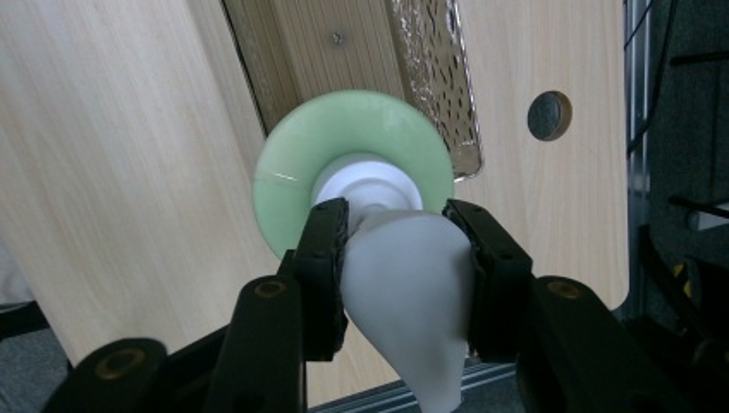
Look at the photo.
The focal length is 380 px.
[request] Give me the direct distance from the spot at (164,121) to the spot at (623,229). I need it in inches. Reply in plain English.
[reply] ~19.1 in
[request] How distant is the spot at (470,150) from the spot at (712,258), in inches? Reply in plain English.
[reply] Around 59.1 in, point to point.
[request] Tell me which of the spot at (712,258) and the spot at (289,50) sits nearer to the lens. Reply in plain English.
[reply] Should be the spot at (289,50).
